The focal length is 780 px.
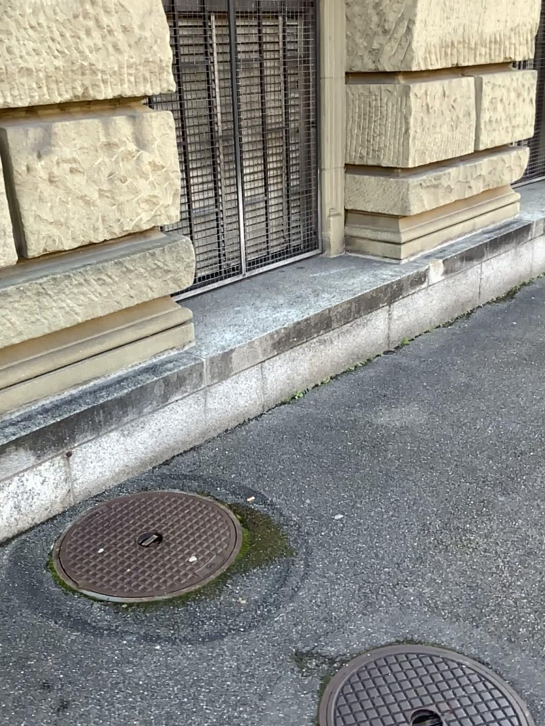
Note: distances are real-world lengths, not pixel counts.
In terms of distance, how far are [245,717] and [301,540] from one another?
792 millimetres

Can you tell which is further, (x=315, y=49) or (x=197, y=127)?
(x=315, y=49)

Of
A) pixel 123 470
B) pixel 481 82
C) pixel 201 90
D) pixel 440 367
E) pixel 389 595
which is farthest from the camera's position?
pixel 481 82

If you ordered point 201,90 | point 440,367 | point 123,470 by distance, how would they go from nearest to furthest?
1. point 123,470
2. point 201,90
3. point 440,367

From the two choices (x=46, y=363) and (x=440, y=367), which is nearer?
(x=46, y=363)

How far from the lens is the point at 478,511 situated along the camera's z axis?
2908 mm

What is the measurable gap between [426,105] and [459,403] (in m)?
1.84

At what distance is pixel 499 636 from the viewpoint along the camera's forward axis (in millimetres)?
2302

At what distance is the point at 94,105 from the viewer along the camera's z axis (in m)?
2.77

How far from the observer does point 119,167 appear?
2.93m

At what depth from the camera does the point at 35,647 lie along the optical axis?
2.25m

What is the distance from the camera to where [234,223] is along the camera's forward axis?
4324 millimetres

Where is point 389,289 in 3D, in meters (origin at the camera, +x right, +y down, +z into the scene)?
(0.65, -0.41, 4.31)

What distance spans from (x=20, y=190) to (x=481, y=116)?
3346 millimetres

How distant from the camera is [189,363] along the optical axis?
327 centimetres

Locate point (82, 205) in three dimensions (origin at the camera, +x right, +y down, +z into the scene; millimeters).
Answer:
(-697, -582, 2846)

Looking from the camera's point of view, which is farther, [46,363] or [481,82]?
[481,82]

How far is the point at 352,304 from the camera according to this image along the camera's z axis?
4.12 m

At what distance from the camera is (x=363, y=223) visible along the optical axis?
4.62 metres

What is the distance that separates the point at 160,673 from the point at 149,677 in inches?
1.3

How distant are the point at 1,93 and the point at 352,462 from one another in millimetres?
1916

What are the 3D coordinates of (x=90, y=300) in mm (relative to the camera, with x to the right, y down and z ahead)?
(-678, -232, 2893)

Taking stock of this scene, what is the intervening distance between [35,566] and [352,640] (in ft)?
3.52
